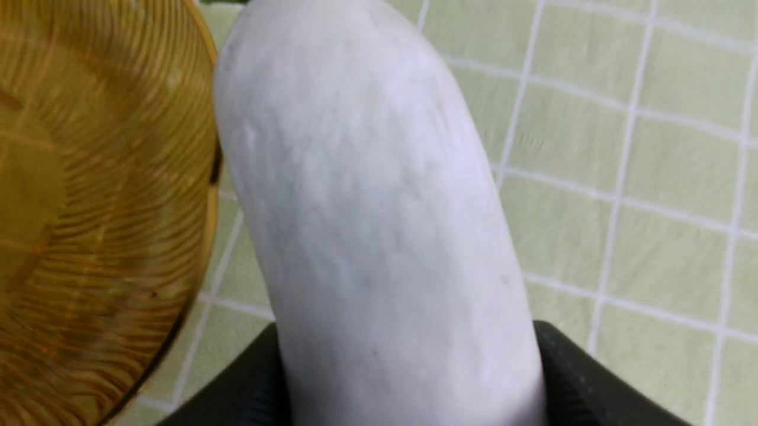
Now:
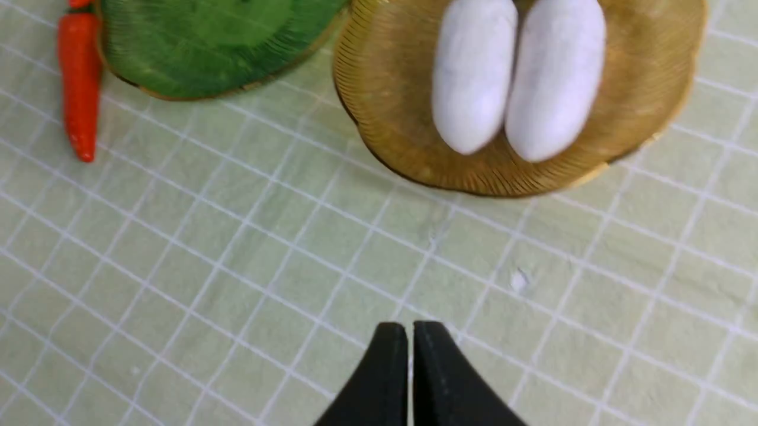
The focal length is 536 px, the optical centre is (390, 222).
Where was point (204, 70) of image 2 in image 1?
out of view
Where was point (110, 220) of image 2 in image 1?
out of view
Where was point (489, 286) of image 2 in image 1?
out of view
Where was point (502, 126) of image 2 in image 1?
out of view
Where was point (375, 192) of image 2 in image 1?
out of view
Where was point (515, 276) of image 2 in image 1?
out of view
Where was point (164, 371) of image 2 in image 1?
out of view
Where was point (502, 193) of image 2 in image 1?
out of view
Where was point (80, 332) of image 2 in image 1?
out of view
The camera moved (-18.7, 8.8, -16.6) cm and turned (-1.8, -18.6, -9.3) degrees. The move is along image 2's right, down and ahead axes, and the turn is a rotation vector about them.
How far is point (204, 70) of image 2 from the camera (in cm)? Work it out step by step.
Match in image 1: out of view, so can't triangulate
Depth by eye: about 47.5 cm
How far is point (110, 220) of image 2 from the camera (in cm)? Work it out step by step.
Match in image 1: out of view, so can't triangulate
Depth by eye: about 45.2 cm
